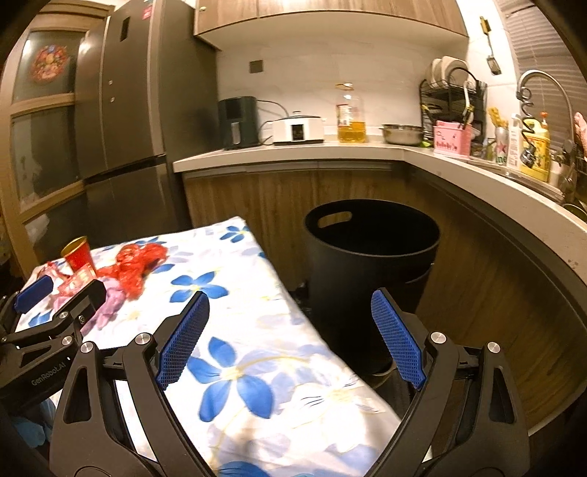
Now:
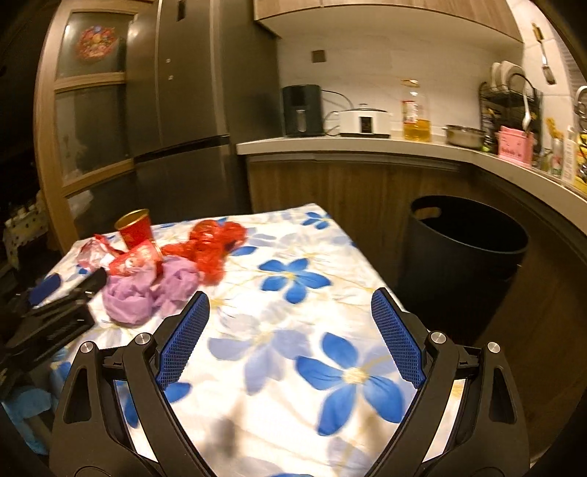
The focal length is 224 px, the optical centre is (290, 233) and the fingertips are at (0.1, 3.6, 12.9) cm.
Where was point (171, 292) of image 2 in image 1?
[103, 307]
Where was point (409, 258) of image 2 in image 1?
[311, 266]
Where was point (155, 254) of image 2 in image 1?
[90, 276]
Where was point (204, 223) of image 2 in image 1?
[127, 246]
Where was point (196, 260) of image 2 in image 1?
[119, 280]
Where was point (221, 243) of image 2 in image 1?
[141, 263]
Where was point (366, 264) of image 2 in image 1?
[270, 273]
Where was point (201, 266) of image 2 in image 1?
[123, 285]
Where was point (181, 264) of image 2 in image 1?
[109, 283]
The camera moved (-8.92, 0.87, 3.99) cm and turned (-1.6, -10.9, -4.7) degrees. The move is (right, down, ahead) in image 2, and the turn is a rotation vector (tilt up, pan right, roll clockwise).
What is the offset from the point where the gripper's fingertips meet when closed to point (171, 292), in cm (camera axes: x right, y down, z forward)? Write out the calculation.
Match in image 1: (103, 307)
Lens distortion: too large to triangulate
Estimated depth ~ 24.0 cm
Right of the camera ~ -14.5 cm
Down from the camera ~ 7.2 cm
From the fingertips = (right, down, depth) - fingertips = (-14.5, 7.2, 24.0) - (0.1, 3.6, 12.9) = (-14.6, 3.6, 11.1) cm
Is that point where the fingertips would close? no
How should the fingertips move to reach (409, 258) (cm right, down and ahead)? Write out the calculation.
Match in image 1: (311, 266)
Lens distortion: too large to triangulate
Estimated depth ~ 30.3 cm
Right of the camera ~ 18.1 cm
Down from the camera ~ 3.8 cm
From the fingertips = (right, down, depth) - fingertips = (18.1, 3.8, 30.3) - (0.1, 3.6, 12.9) = (18.0, 0.2, 17.4) cm
Is that point where the fingertips would close? no
